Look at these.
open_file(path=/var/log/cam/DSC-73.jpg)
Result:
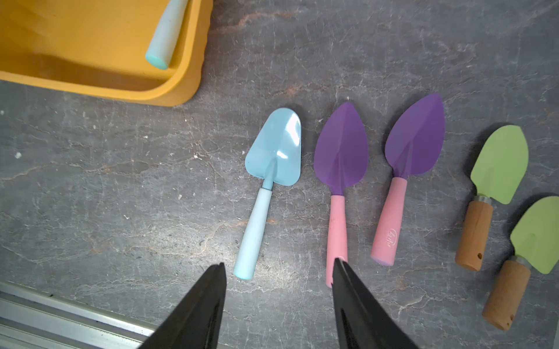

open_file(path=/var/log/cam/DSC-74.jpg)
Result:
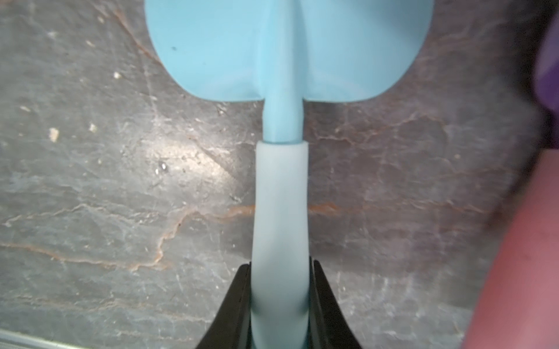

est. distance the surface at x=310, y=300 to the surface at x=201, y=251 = 6 centimeters.
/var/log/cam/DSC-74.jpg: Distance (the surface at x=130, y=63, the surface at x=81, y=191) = 7 centimeters.
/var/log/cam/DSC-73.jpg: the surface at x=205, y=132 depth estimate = 27 centimeters.
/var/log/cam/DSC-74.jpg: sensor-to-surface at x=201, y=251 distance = 11 centimeters.
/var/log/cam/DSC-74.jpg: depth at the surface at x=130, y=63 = 7 centimeters.
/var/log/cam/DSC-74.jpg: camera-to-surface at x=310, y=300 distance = 8 centimeters.
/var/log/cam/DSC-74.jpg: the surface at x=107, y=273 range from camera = 12 centimeters.
